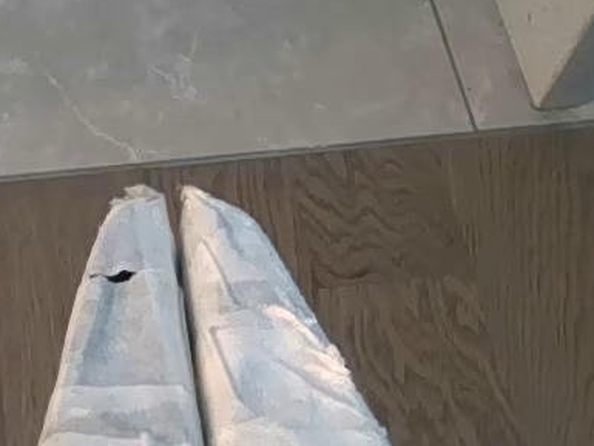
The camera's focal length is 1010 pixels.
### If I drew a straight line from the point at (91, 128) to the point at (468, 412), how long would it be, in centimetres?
The vector from the point at (91, 128) to the point at (468, 412) has a length of 38.9 centimetres.

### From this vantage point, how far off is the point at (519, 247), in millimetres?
Looking through the camera, the point at (519, 247) is about 874 millimetres away.

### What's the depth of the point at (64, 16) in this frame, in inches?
Measured from the camera, the point at (64, 16) is 36.7 inches away.

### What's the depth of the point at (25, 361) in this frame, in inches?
In this image, the depth of the point at (25, 361) is roughly 29.6 inches.

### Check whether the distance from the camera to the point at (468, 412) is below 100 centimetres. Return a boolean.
True

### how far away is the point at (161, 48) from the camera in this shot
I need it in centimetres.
Relative to the camera, the point at (161, 48) sits at a depth of 92.9 centimetres.

